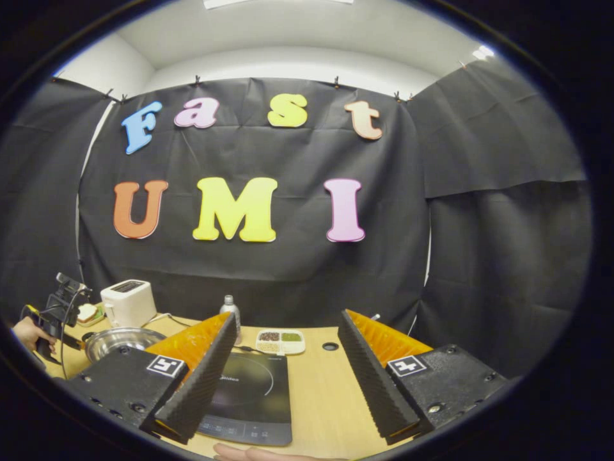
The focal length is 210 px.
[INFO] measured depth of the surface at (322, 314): 84.4 centimeters
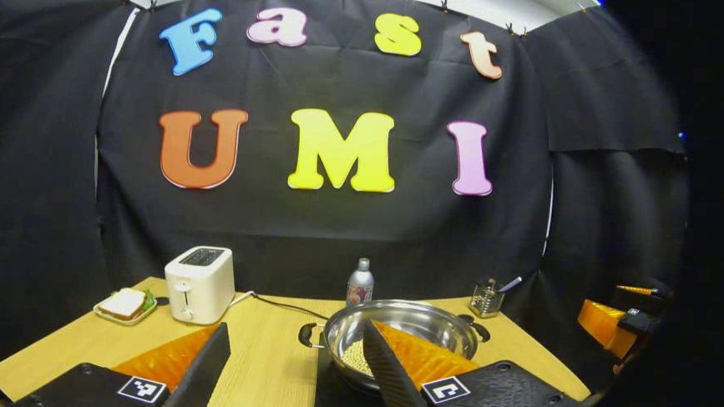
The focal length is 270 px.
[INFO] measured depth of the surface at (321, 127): 82.7 centimeters
